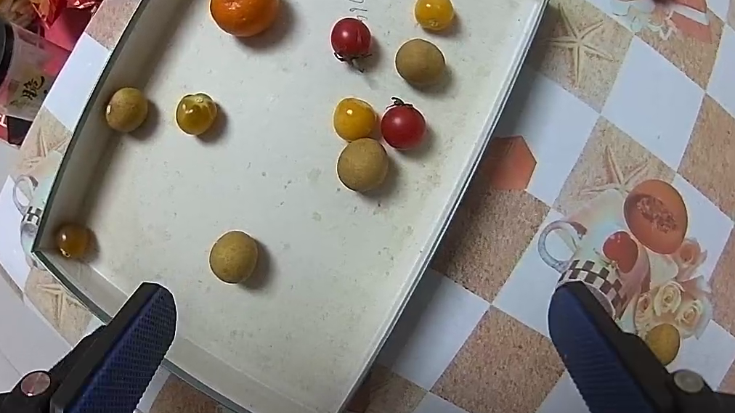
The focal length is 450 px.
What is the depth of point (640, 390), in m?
0.063
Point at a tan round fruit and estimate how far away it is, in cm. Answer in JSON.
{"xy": [236, 252], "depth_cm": 22.1}
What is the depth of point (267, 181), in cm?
24.4
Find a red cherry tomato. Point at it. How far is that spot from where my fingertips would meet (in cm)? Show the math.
Where the fingertips would meet: pixel (364, 283), depth ≈ 12.9 cm
Red cherry tomato: pixel (401, 125), depth ≈ 22.3 cm
Ahead = object depth − fingertip depth = 22.3 − 12.9 = 9.4 cm
Right of the fingertips ≈ 1.9 cm
Down from the fingertips ≈ -5.4 cm
Straight-line distance = √(ahead² + right² + down²) = √(9.4² + 1.9² + (-5.4)²) = 11.0 cm
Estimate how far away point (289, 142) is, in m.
0.245
